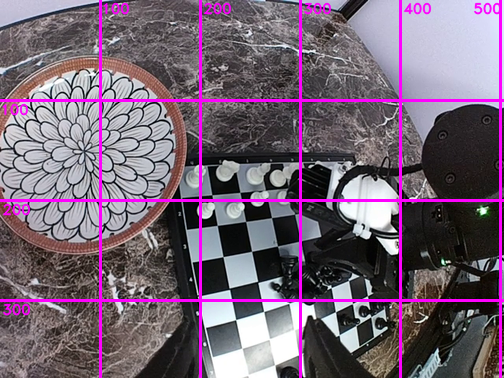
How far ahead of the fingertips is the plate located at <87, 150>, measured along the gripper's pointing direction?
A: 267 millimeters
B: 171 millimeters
B
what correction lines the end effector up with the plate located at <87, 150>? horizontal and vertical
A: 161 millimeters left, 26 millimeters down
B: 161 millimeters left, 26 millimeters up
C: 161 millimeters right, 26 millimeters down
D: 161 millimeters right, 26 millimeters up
B
